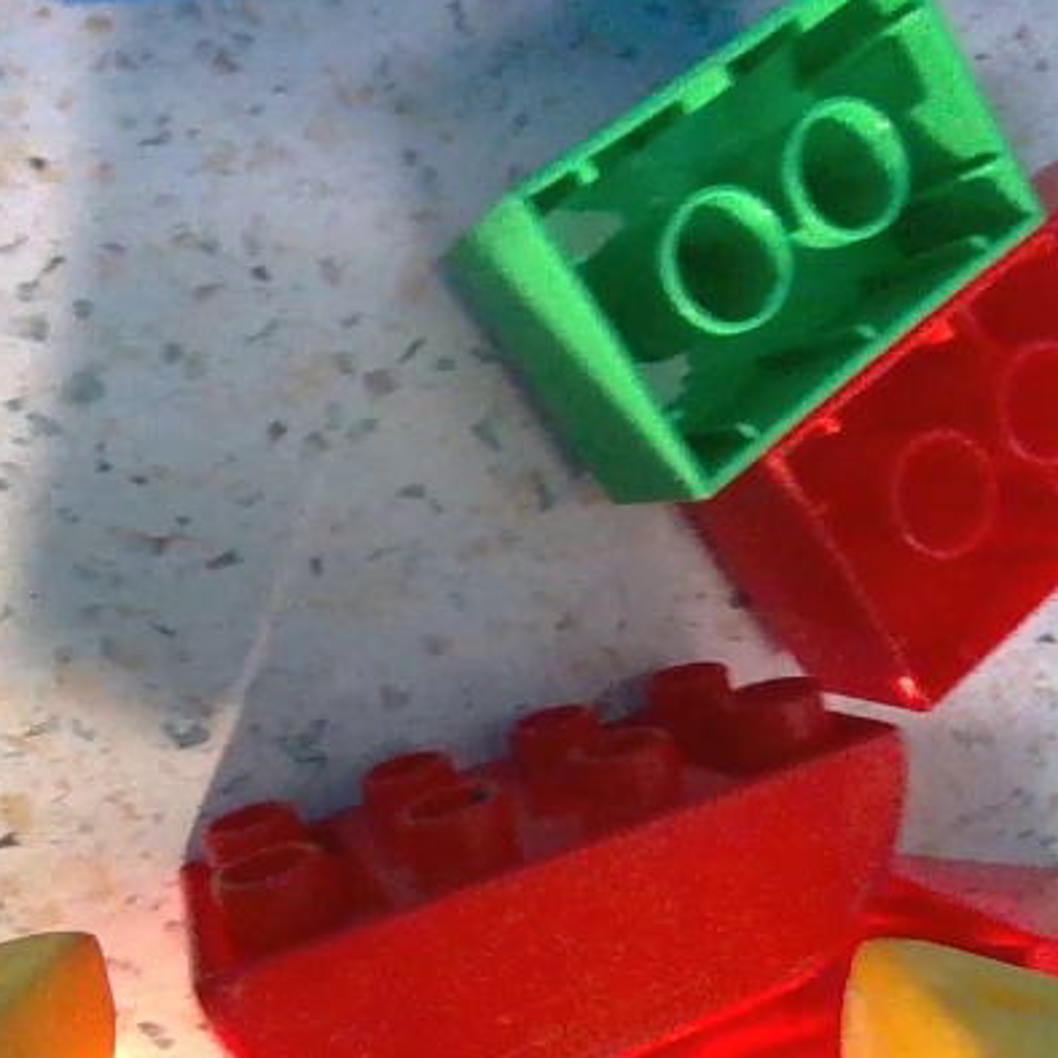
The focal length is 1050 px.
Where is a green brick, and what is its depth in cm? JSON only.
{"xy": [718, 261], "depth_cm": 9.9}
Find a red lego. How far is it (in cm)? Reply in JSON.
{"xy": [903, 530], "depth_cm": 10.1}
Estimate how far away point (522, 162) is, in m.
0.11
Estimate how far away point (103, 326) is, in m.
0.10
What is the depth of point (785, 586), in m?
0.11
